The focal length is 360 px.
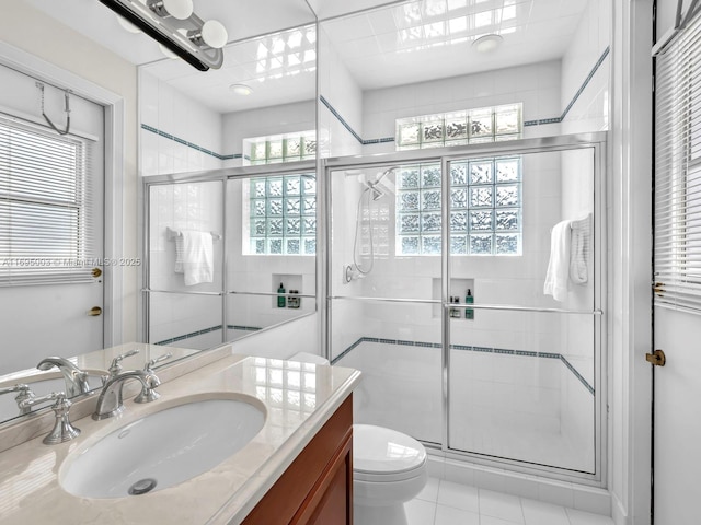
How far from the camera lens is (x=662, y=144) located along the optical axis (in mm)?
1448

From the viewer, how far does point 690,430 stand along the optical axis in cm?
129

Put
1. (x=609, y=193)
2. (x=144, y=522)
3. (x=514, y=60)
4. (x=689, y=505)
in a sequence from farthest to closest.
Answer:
(x=514, y=60) → (x=609, y=193) → (x=689, y=505) → (x=144, y=522)

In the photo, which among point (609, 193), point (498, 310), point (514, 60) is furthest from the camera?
point (514, 60)

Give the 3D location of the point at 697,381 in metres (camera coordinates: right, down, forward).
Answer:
(1.21, 0.42, 1.25)

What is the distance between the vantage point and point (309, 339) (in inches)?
88.4

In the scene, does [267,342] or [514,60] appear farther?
[514,60]

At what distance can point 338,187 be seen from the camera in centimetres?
237

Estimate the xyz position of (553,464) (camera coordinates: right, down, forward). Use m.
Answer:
(1.10, 1.09, 1.93)

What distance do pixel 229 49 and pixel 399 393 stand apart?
2162 mm

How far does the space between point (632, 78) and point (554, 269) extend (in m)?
0.94

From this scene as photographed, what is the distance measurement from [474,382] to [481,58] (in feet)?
7.38

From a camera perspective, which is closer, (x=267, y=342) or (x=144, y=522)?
(x=144, y=522)

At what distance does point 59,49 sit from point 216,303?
97 centimetres

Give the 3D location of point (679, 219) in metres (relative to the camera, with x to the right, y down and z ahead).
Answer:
(1.24, -0.16, 1.34)

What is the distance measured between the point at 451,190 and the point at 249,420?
169cm

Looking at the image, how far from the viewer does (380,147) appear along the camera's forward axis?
3061mm

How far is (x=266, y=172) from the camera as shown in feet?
6.33

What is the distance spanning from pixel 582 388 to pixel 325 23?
105 inches

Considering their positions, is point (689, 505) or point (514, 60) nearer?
point (689, 505)

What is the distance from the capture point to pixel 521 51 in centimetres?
249

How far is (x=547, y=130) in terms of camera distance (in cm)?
264

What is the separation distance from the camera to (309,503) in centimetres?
84
